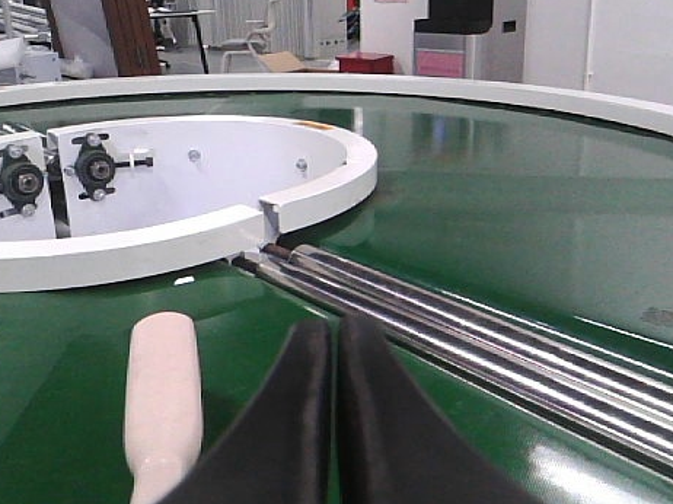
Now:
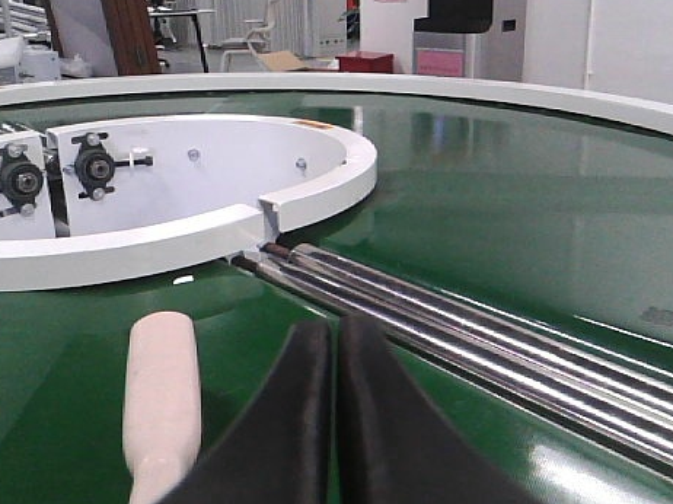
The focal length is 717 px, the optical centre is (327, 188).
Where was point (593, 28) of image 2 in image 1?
[593, 29]
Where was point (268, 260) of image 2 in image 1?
[269, 260]
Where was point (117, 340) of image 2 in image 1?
[118, 340]
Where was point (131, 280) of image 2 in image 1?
[132, 281]
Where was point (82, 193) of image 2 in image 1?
[82, 193]
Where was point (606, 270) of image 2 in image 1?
[606, 271]
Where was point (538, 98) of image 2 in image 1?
[538, 99]
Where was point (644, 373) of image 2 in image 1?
[643, 374]
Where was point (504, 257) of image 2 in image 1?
[504, 257]
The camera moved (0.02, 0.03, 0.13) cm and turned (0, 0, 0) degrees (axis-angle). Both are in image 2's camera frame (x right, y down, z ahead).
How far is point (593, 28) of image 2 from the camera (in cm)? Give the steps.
Match in image 1: (593, 29)
Lens distortion: small
With the camera's turn undone = (593, 29) rotated by (0, 0, 0) degrees = (593, 29)
Shift in y = 29 - 28 = 1 px, too small to triangulate
Depth ≈ 346.5 cm
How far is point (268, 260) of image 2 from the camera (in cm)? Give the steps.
Match in image 1: (269, 260)
Lens distortion: small
With the camera's turn undone = (269, 260) rotated by (0, 0, 0) degrees = (269, 260)
Shift in x = 269 - 268 = 1 px, too small to triangulate
Depth ≈ 67.4 cm
